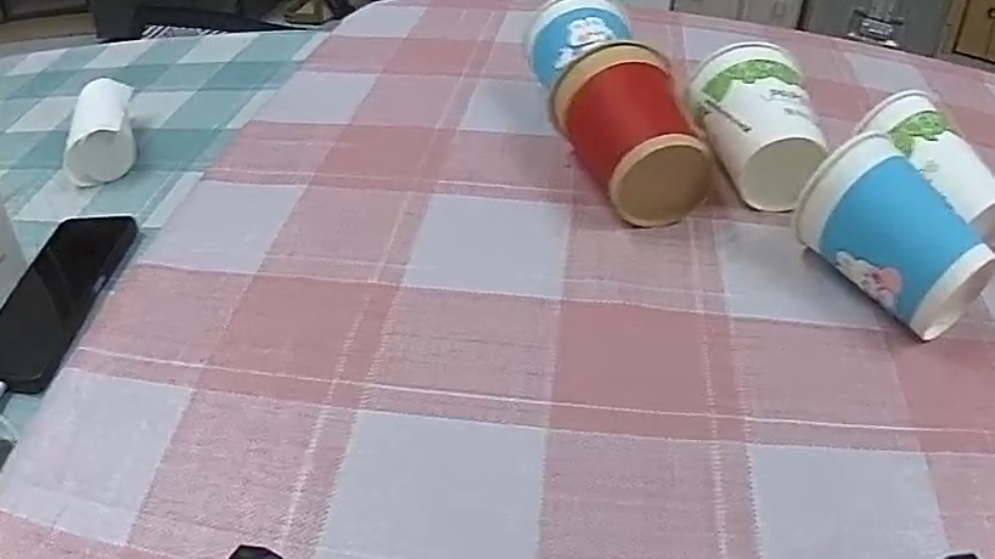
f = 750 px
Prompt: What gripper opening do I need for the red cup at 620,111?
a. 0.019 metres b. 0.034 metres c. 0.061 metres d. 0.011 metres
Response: c.

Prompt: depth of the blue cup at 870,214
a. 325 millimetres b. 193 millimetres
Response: a.

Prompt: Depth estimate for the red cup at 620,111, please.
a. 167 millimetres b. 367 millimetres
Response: b.

